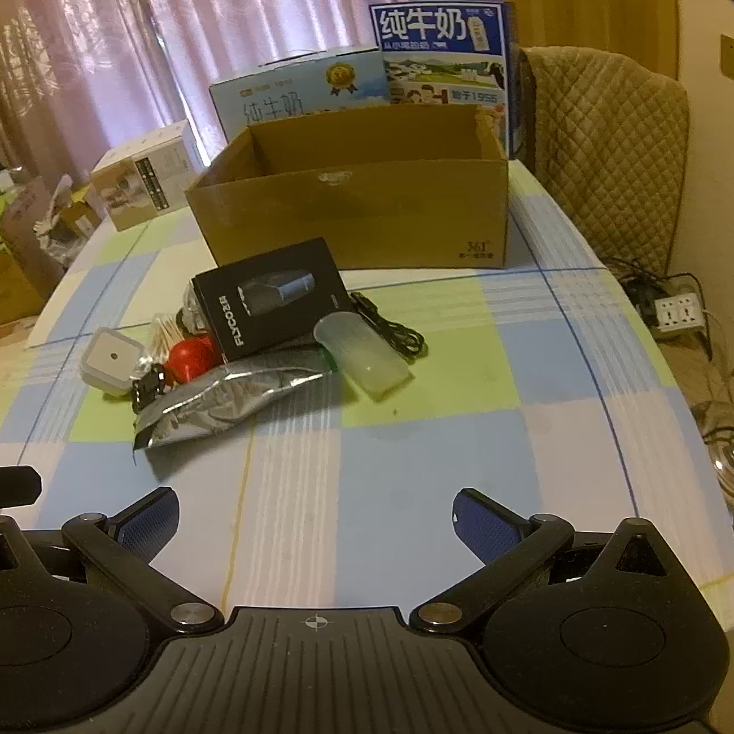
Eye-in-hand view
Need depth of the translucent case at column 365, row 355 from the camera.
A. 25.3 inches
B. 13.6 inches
B

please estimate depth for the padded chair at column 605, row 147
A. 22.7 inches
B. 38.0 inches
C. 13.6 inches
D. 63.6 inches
A

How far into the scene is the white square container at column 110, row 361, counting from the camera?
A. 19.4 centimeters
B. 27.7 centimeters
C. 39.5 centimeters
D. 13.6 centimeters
C

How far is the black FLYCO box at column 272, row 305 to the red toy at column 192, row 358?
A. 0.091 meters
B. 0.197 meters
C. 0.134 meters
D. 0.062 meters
A

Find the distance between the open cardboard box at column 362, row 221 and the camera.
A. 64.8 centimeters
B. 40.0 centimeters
B

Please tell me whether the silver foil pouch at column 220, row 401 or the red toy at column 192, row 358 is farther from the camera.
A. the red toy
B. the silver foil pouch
A

